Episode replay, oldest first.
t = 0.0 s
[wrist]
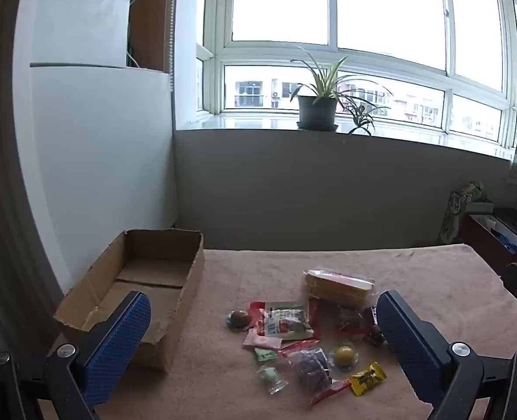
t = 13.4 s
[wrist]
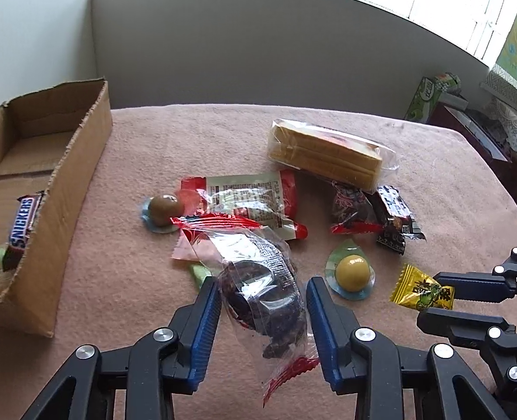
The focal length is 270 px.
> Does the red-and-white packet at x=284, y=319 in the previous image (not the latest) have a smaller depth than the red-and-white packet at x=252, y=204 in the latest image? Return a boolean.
False
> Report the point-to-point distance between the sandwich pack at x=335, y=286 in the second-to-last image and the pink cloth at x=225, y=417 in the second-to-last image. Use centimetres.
About 23.4cm
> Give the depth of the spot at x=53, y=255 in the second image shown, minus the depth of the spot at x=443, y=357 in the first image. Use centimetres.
8.2cm
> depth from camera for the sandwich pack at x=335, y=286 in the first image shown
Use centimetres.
About 36.6cm
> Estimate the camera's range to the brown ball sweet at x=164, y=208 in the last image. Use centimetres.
About 20.2cm
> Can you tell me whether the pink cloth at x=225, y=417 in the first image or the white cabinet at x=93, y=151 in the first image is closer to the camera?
The pink cloth
